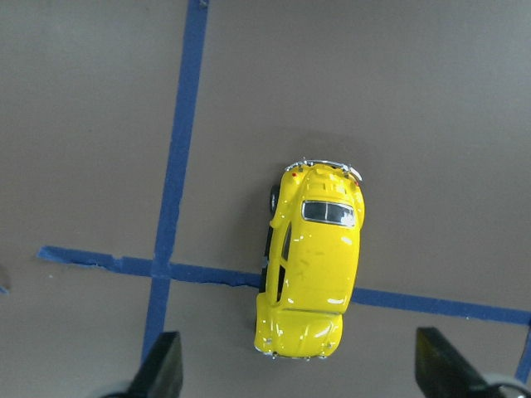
What is the distance that the fingertips are from the yellow beetle car?
A: 0.5 in
B: 2.5 in
C: 1.2 in
Answer: B
